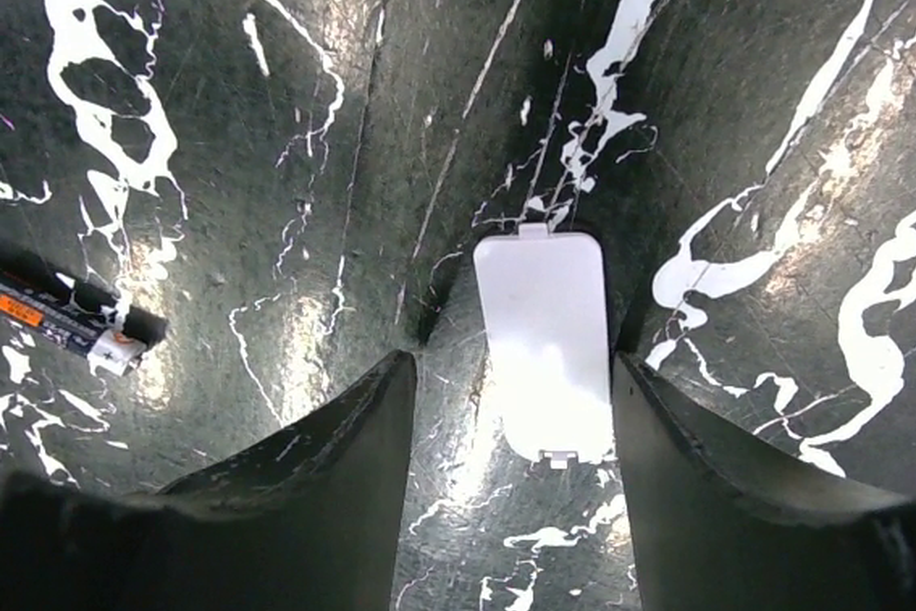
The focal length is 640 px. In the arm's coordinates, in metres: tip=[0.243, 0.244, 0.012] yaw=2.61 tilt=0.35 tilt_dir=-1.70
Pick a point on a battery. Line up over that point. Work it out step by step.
Battery: at (55, 320)
Spot straight below the gripper: (515, 370)
Error right in the picture ~ -0.114 m
Error up in the picture ~ 0.008 m
Picture right, in the arm's axes = (cos(yaw), sin(yaw)) = (cos(2.61), sin(2.61)) = (-0.862, 0.507)
Picture up, in the arm's axes = (-sin(yaw), cos(yaw)) = (-0.507, -0.862)
Move = error right * picture right + error up * picture up = -0.114 * (-0.862, 0.507) + 0.008 * (-0.507, -0.862) = (0.094, -0.065) m
Target = tip + move = (0.243, 0.244) + (0.094, -0.065) = (0.337, 0.179) m
Length of the move = sqrt(0.094**2 + (-0.065)**2) = 0.114 m
Lined up before moving (within 0.02 m)? 0.114 >= 0.02, so no
